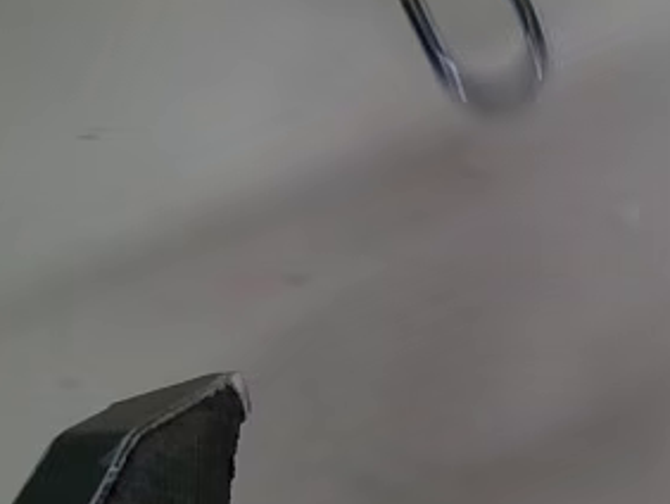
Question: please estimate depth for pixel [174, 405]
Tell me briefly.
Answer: Roughly 8.7 centimetres.

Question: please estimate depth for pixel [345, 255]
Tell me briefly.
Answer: Roughly 20.6 centimetres.

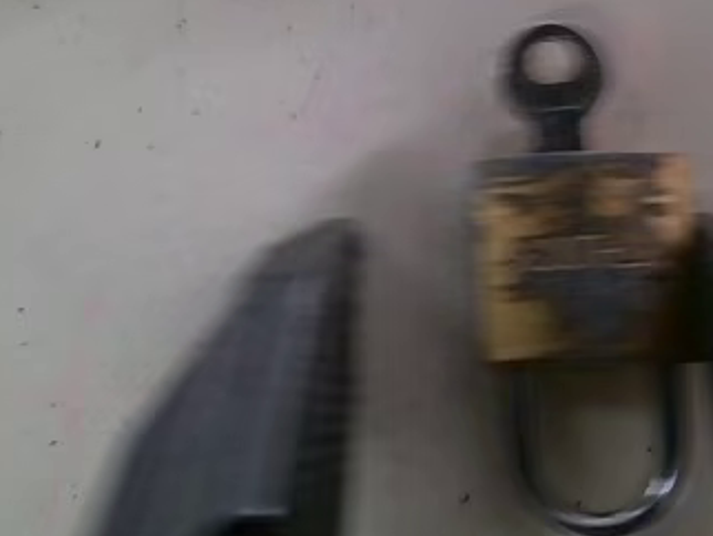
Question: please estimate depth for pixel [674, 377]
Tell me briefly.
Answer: Roughly 9.9 centimetres.

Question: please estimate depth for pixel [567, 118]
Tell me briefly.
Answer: Roughly 10.4 centimetres.

